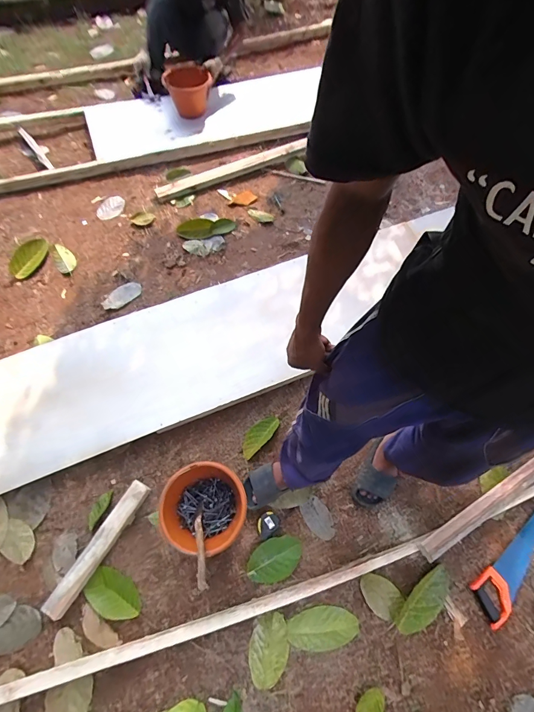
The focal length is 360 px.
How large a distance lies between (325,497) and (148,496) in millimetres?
593

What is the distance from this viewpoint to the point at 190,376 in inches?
52.20

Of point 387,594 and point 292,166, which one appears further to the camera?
point 292,166

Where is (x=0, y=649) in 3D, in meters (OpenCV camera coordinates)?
(-0.762, 0.839, 1.027)

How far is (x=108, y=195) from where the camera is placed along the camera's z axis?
1.774 meters

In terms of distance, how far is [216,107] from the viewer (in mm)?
2135

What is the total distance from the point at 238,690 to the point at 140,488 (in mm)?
628

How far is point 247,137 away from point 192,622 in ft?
7.671

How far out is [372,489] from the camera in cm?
118.1

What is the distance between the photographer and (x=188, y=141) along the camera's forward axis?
2.007 metres

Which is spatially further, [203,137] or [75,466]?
[203,137]

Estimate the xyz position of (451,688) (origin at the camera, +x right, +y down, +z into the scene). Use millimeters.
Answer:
(522, 942, 1024)

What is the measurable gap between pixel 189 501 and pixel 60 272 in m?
1.149

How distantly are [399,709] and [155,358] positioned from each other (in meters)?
1.304

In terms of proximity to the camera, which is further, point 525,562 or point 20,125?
point 20,125

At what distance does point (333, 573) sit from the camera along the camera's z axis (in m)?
1.104

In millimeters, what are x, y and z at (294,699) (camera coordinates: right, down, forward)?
(76, 955, 1004)

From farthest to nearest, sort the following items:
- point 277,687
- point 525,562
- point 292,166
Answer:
point 292,166
point 525,562
point 277,687

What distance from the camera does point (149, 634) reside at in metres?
1.051

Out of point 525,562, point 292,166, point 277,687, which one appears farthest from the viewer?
point 292,166

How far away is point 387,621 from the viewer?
3.558 ft

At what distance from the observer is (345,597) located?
1.114m

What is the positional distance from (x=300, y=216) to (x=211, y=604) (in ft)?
5.388
